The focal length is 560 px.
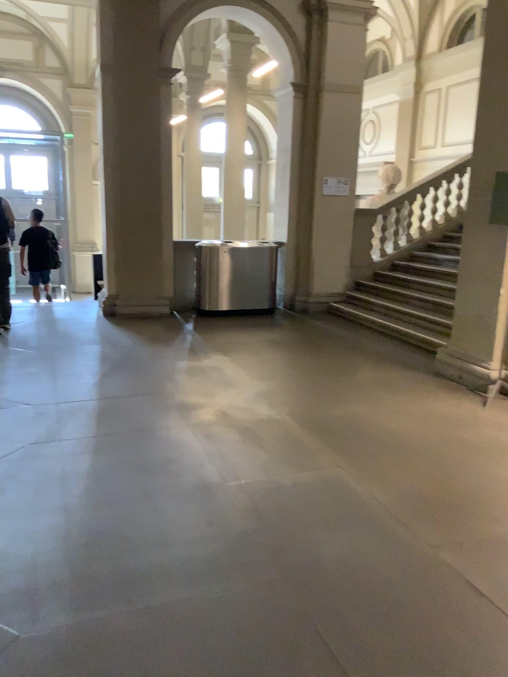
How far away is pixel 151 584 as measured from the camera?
88.9 inches

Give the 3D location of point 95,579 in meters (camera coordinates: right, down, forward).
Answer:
(-0.64, 1.01, 2.28)

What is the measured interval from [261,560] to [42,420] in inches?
83.8

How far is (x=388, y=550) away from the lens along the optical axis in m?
2.54

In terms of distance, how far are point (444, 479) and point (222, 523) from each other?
136cm

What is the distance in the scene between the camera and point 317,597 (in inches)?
87.2

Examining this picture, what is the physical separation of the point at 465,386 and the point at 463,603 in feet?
9.53

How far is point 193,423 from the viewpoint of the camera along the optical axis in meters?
3.95

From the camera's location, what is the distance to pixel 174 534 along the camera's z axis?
2.61 m

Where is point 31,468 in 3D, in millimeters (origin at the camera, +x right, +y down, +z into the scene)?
(-1257, 779, 3191)

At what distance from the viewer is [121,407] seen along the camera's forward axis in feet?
13.8

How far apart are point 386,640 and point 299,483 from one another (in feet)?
3.83

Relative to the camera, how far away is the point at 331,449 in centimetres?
357

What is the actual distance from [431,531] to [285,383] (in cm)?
230

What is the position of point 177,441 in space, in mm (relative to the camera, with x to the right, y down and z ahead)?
(-490, 716, 3635)

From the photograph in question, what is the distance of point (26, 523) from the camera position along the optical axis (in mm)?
2650

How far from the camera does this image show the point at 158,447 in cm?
354
